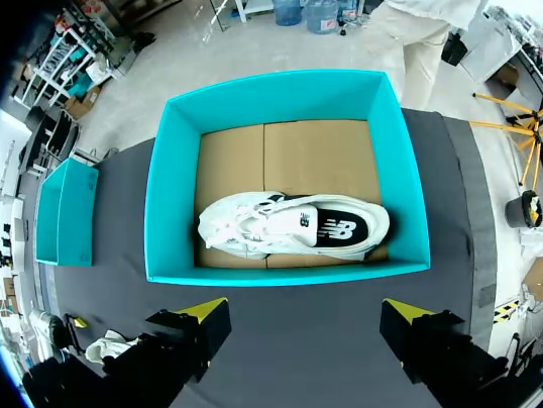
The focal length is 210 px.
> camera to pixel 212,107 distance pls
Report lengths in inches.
13.8 in
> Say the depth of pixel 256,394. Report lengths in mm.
304 mm
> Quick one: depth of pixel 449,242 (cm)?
29.9 cm
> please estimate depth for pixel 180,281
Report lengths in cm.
23.9 cm
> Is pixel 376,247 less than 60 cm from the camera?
yes
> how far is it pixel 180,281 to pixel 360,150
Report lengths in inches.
14.5 in
